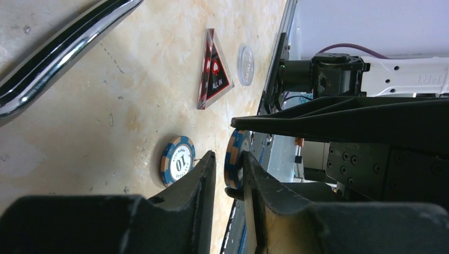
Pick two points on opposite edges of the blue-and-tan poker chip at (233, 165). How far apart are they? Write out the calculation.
True size ≈ 3.6 cm
Edge pixels: (229, 187), (242, 131)
Size in the image = √((242 − 229)² + (187 − 131)²) = 57 px
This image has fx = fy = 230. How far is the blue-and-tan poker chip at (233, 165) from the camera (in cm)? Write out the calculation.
Depth = focal length × true size / size in the image = 230 × 3.6 / 57 = 14.5 cm
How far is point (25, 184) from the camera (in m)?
0.086
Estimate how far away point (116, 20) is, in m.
0.107
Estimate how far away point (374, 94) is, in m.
0.379
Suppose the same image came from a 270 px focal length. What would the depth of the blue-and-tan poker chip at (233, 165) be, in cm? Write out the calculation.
Depth = focal length × true size / size in the image = 270 × 3.6 / 57 = 17.1 cm
